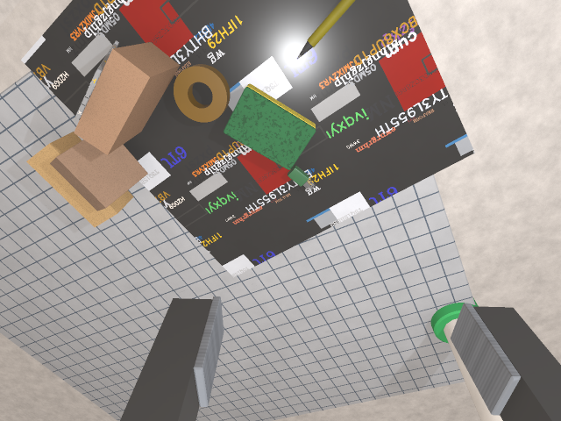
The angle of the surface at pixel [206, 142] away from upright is 90°.
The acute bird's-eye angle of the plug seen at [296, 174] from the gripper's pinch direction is 39°.
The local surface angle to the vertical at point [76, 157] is 30°.
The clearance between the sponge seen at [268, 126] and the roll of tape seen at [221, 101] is 11 mm.
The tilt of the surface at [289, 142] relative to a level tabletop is 0°.
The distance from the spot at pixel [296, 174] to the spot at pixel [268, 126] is 82 mm.
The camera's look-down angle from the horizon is 59°.
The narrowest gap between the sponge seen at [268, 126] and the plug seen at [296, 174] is 7 mm.
